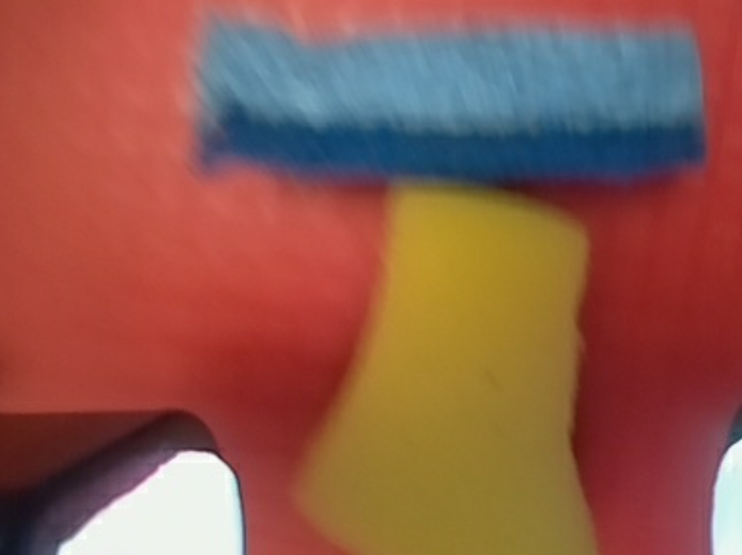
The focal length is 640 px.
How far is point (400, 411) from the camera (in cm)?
8.1
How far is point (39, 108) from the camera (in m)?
0.099
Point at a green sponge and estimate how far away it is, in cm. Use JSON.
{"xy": [458, 402], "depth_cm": 8.1}
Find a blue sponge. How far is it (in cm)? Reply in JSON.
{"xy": [448, 100], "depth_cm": 7.7}
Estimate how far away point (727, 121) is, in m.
0.107
